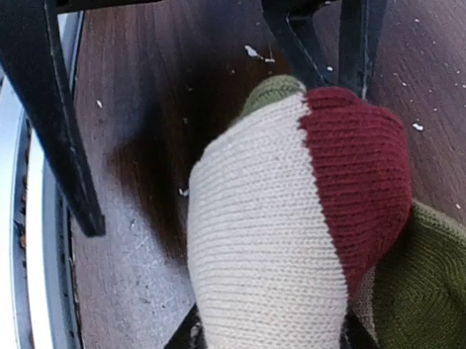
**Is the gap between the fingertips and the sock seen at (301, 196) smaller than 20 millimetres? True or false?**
False.

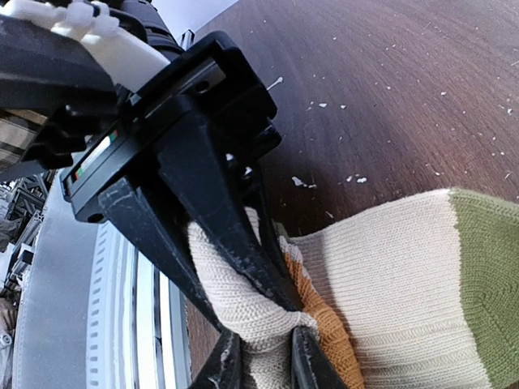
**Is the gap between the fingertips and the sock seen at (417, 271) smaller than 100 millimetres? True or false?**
True.

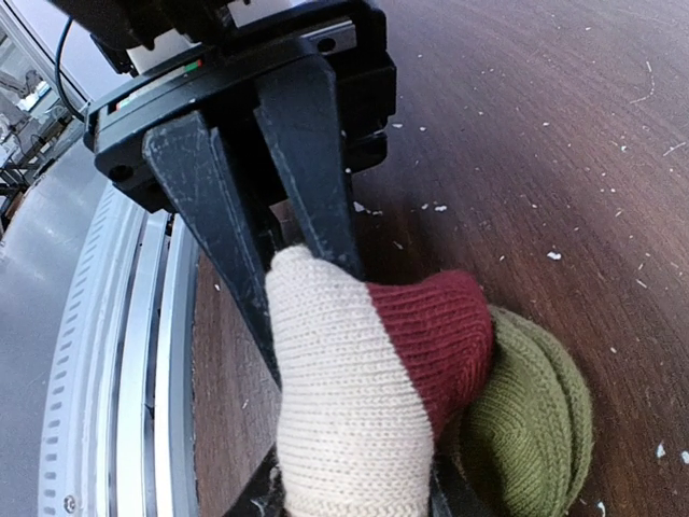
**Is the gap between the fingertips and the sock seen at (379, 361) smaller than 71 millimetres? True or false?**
True.

